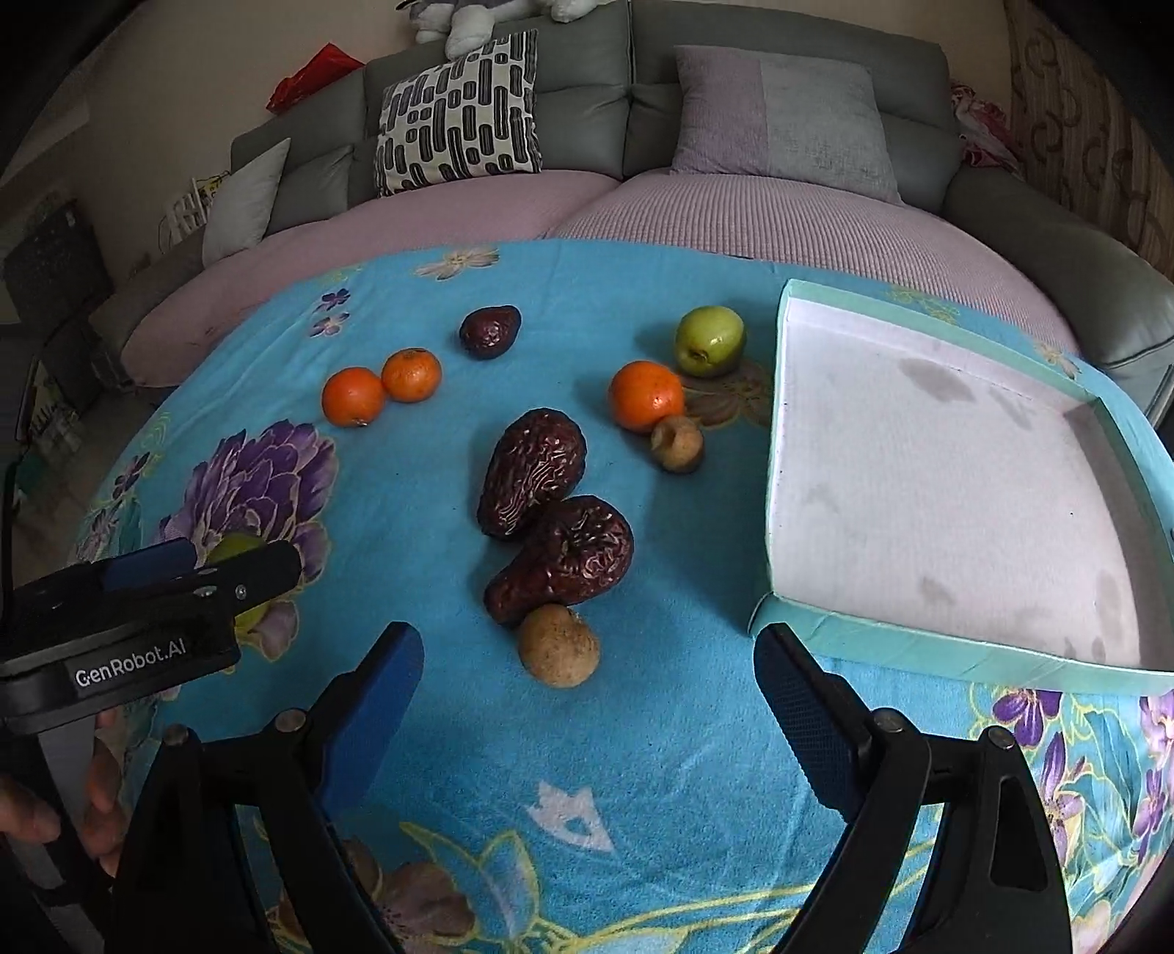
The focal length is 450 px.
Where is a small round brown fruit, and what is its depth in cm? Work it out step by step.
Location: (556, 643)
Edges: (526, 616), (588, 677)
Apparent size = √((588 − 526)² + (677 − 616)²) = 87 px
Physical size ≈ 2.7 cm
Distance from the camera = focal length × physical size / apparent size = 450 × 2.7 / 87 = 14.0 cm
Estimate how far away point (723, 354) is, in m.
0.222
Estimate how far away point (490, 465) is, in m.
0.178
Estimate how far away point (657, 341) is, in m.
0.261
